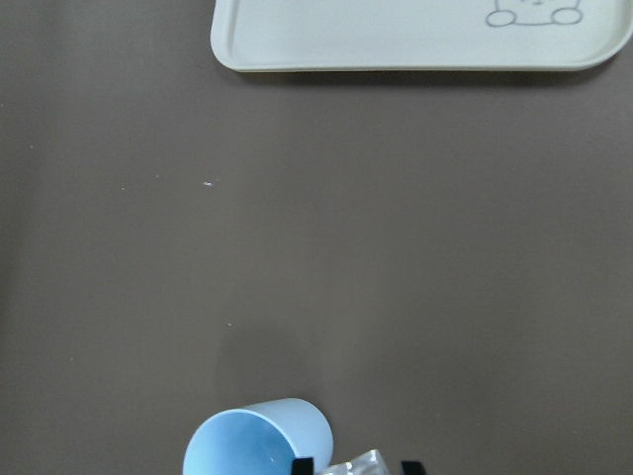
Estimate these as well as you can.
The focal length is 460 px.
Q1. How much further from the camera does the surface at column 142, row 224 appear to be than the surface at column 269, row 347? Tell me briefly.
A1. Close to 5.5 cm.

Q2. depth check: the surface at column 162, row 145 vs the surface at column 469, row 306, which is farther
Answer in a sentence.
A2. My answer is the surface at column 162, row 145.

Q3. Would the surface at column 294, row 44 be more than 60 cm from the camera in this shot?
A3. nope

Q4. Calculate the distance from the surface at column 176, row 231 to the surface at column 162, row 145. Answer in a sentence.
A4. The distance is about 7.6 cm.

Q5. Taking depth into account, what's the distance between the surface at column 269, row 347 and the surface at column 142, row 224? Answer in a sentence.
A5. It's about 15.2 cm.

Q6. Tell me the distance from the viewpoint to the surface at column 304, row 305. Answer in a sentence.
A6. I'd say 32.0 cm.

